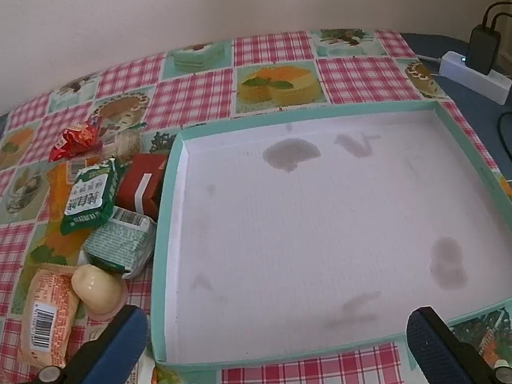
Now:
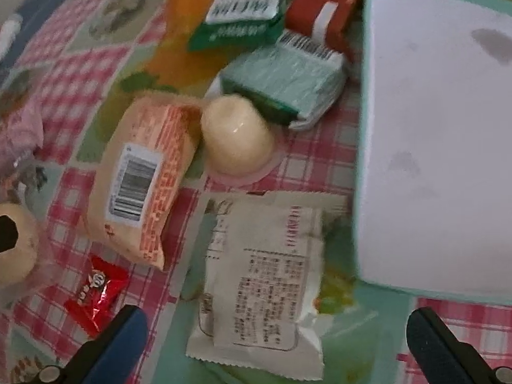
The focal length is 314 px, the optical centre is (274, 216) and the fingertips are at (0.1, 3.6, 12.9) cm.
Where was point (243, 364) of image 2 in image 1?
out of view
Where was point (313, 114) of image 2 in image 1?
[135, 266]
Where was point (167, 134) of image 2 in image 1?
[56, 294]
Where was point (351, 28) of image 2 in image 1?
[157, 194]
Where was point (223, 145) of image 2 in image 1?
[85, 297]
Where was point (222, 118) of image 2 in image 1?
[81, 281]
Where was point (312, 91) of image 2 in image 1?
[131, 251]
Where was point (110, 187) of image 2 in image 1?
[30, 329]
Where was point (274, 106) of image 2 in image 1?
[112, 266]
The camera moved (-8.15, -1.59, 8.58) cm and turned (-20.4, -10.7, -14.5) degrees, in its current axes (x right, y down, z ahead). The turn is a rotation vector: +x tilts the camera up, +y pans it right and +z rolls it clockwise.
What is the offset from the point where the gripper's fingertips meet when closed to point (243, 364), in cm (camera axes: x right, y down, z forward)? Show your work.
Same point in image 1: out of view, so can't triangulate
Estimated depth ≈ 13.0 cm
Right of the camera ≈ -1.4 cm
Down from the camera ≈ 6.7 cm
From the fingertips = (right, down, depth) - fingertips = (-1.4, 6.7, 13.0) - (0.1, 3.6, 12.9) = (-1.5, 3.1, 0.1) cm
Would closing now pinch that exact spot? no
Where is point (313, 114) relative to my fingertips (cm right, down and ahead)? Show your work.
Same point in image 1: (135, 266)
Lens distortion: too large to triangulate
Estimated depth ≈ 15.4 cm
Right of the camera ≈ 2.0 cm
Down from the camera ≈ -5.2 cm
From the fingertips = (right, down, depth) - fingertips = (2.0, -5.2, 15.4) - (0.1, 3.6, 12.9) = (1.9, -8.8, 2.5) cm
Would closing now pinch that exact spot? no
